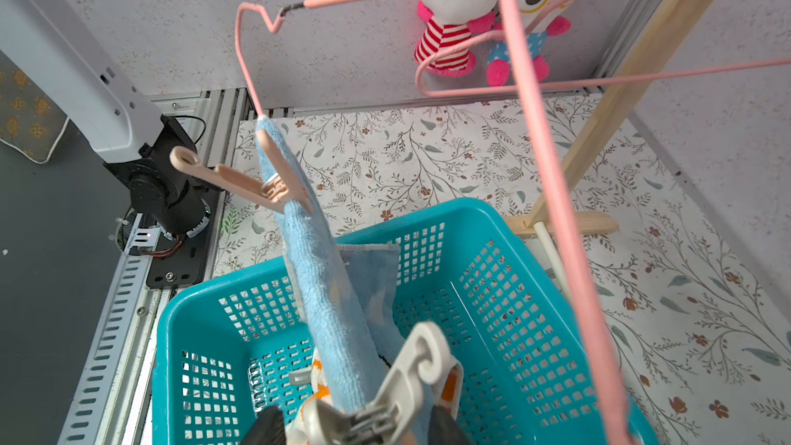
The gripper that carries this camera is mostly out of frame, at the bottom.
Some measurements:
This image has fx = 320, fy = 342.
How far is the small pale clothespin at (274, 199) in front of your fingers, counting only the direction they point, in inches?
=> 3.9 inches
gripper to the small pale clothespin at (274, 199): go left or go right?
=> Left
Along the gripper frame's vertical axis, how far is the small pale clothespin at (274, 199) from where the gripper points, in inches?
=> 1.3 inches up
